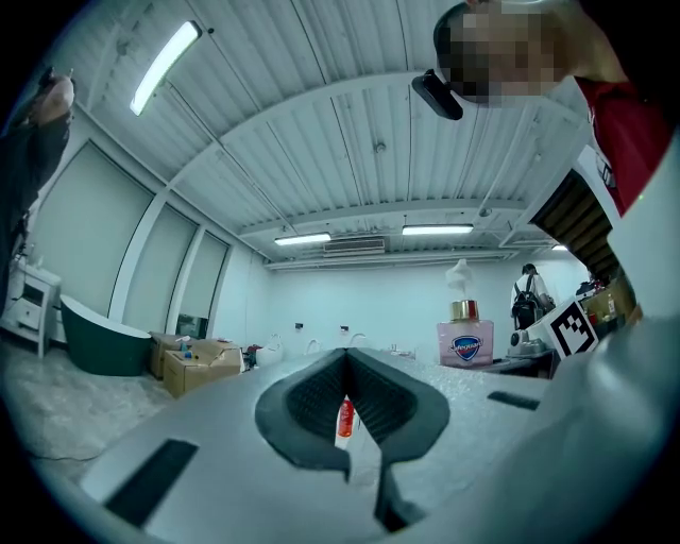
Point (426, 315) and point (392, 125): which is further from the camera?

point (426, 315)

Point (379, 312) and point (289, 125): which is further from the camera?

point (379, 312)

Point (379, 312) from point (392, 125), distance, in metres?

3.28

Range to point (455, 245), in metres?

3.38

Judge whether point (457, 243) lies more than 2.1 m away from the camera.

Yes

If you stretched a string from point (289, 125) straight to point (358, 327), how long would it be, in metres?

3.65

the depth at point (358, 327), in metres?

3.43

